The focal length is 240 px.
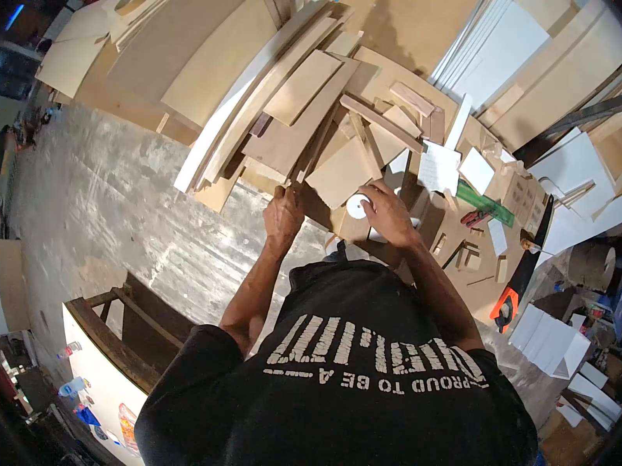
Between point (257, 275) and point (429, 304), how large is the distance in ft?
1.037

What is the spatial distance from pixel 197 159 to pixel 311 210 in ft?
1.035

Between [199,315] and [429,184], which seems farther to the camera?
[199,315]

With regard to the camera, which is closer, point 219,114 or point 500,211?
point 219,114

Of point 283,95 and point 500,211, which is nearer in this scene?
point 283,95

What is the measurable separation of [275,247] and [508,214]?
2.326 ft

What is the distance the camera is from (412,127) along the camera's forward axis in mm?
533

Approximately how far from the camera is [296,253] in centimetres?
149.6

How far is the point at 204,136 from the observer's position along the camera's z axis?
52.2 cm

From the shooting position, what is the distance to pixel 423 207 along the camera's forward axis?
56.5cm

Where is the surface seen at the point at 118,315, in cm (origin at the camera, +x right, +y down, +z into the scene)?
(-182.9, 79.9, 162.1)

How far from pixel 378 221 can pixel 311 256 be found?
1.037m

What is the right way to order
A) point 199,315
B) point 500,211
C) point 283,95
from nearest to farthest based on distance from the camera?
point 283,95 → point 500,211 → point 199,315

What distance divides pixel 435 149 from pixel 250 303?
57.7cm

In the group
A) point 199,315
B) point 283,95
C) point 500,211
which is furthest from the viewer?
point 199,315

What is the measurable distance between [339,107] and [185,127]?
0.392 m

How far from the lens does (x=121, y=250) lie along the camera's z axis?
1600 mm

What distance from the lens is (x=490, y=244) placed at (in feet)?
1.917

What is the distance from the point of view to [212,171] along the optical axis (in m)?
0.540

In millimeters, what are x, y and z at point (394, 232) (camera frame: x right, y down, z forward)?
(155, -1, 427)

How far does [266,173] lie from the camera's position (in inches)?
21.57

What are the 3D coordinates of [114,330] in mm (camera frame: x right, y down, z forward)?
(-1947, 978, 1622)

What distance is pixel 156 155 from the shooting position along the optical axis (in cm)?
145.1
